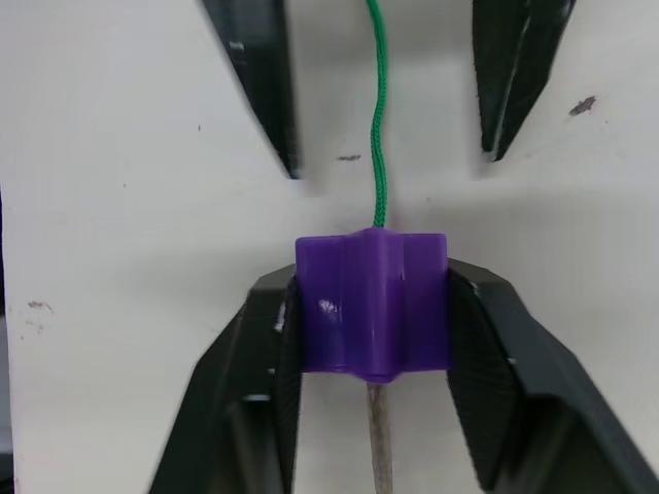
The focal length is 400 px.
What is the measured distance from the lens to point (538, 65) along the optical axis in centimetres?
7.9

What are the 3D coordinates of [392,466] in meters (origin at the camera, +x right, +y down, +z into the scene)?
(0.013, 0.047, 0.085)

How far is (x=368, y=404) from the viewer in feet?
0.299

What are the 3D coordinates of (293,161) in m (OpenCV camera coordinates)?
(-0.008, -0.018, 0.089)

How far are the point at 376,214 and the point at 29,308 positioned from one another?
0.331 feet

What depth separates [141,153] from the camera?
0.377 ft

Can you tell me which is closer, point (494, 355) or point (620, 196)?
point (494, 355)

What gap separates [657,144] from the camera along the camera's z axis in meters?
0.102

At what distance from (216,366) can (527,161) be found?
0.090 m

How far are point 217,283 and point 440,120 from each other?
0.074 meters

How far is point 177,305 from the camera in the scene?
0.108 metres

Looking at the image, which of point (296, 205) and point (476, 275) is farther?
point (296, 205)

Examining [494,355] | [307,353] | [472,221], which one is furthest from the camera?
[472,221]

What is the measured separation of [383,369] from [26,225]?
11.0cm

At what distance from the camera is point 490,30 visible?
0.085 m

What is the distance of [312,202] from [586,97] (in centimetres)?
7.7

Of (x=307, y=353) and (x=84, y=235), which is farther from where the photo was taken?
(x=84, y=235)

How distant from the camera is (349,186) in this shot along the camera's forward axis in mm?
107

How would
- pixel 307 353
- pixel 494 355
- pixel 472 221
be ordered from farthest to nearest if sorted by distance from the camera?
1. pixel 472 221
2. pixel 307 353
3. pixel 494 355

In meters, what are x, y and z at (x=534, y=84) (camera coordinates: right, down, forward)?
(0.042, -0.032, 0.081)

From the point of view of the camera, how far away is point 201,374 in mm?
64

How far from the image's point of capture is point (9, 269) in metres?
0.115

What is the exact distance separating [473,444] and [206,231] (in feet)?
0.266
